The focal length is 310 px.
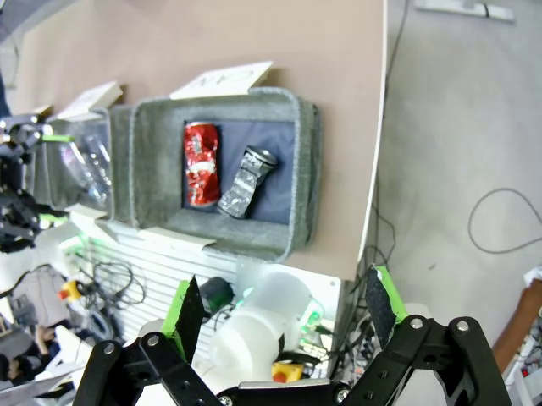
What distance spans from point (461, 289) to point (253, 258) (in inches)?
43.31

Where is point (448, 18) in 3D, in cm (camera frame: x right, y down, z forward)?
(72.5, -77.2, 89.5)

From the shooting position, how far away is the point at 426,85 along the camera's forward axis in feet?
3.342

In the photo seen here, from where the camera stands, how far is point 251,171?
17.05 inches

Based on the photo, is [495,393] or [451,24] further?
[451,24]

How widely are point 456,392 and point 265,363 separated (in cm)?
39.7

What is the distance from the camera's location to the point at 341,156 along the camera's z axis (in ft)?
1.396

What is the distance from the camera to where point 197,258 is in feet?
2.162

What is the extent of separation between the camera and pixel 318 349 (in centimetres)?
56.2

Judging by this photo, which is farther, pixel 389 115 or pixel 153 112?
pixel 389 115

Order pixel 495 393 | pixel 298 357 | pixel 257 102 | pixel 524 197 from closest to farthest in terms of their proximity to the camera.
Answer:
pixel 495 393
pixel 257 102
pixel 298 357
pixel 524 197

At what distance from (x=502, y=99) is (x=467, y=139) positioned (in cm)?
23.2

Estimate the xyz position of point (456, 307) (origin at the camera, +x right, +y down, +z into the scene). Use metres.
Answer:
(0.800, 0.402, 1.087)

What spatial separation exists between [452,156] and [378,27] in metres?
0.848

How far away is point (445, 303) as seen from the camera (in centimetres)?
110.8

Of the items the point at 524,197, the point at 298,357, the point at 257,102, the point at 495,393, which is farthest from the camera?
the point at 524,197

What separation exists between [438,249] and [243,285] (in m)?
0.870

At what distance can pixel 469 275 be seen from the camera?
1.047 m

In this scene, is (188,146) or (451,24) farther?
(451,24)

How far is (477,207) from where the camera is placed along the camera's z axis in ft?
3.290

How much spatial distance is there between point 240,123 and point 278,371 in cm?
45.5

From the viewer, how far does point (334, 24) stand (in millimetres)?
400

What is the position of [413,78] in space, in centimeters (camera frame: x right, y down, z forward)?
(57.8, -52.6, 103.7)
